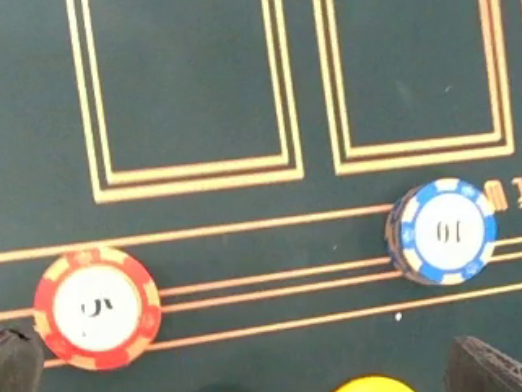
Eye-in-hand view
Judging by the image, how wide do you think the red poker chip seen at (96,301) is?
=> 41mm
